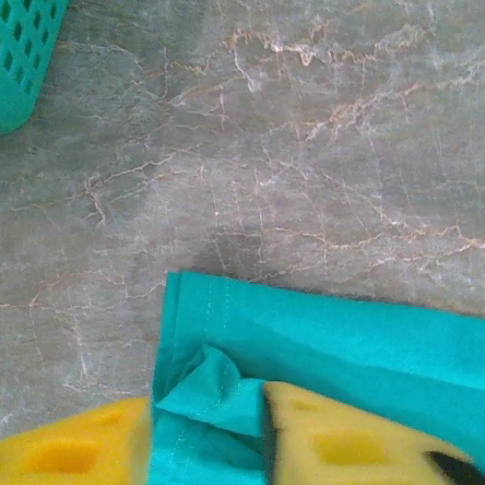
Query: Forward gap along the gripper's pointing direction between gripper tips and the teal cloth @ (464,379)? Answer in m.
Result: Estimated 0.060 m.
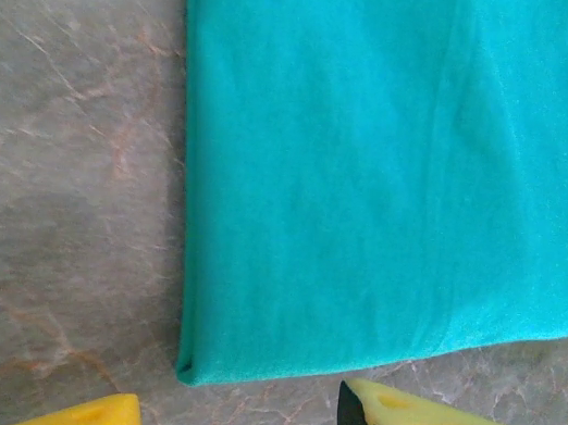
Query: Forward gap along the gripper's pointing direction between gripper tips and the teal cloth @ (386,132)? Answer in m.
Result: Estimated 0.086 m.
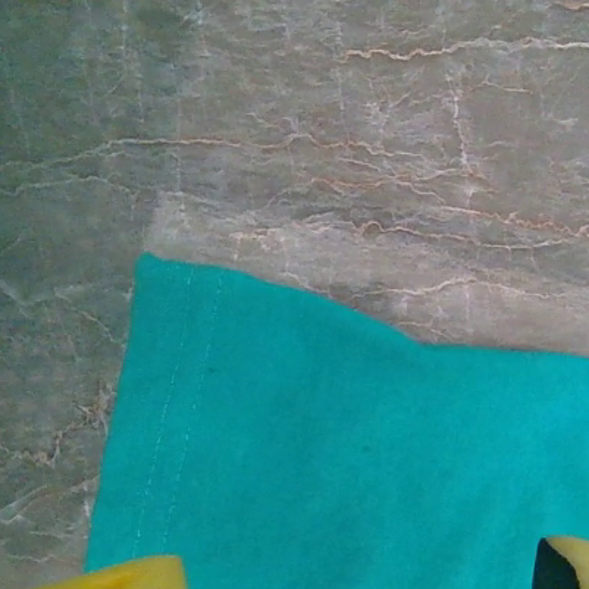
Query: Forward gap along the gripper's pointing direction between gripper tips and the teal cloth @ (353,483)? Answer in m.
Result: Estimated 0.045 m.
